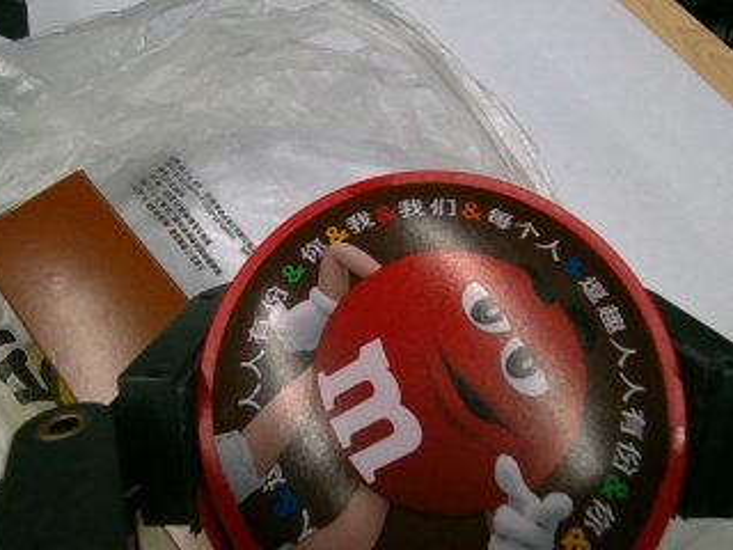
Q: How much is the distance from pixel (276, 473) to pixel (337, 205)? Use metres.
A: 0.041 metres.
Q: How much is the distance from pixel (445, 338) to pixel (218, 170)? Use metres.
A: 0.218 metres.
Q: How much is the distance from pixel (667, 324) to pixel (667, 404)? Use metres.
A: 0.015 metres.
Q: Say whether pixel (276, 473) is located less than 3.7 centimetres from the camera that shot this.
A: No.
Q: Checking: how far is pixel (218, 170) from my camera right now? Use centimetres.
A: 26.2 centimetres.
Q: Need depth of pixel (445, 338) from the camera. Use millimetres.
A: 73 millimetres.
